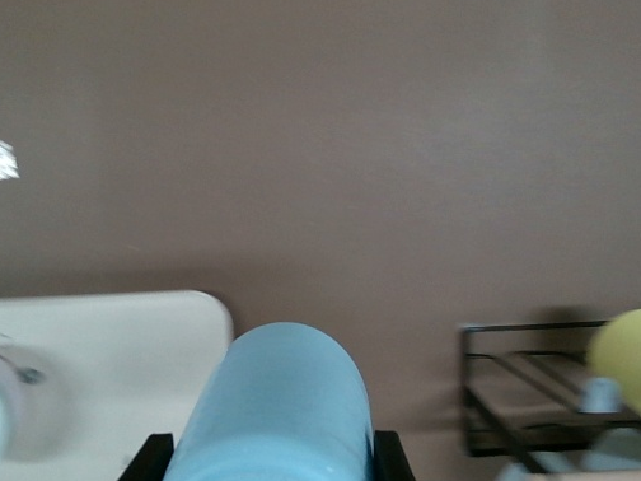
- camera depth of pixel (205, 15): 451 mm
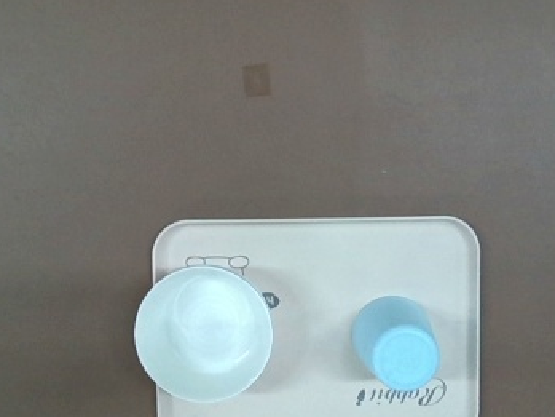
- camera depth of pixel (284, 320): 588 mm
